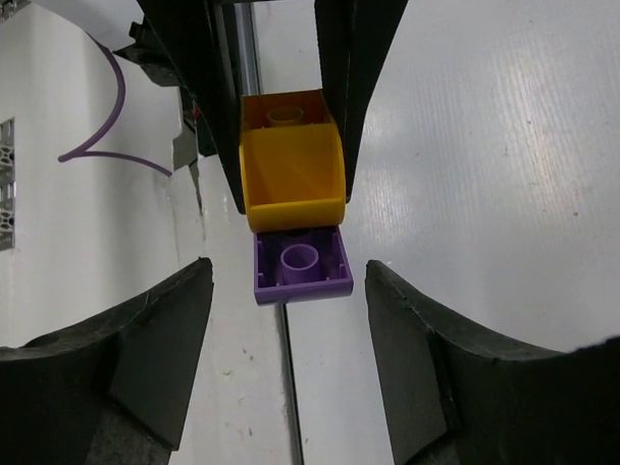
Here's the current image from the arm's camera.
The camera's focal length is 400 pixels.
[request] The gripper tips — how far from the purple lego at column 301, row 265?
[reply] About 1 centimeter
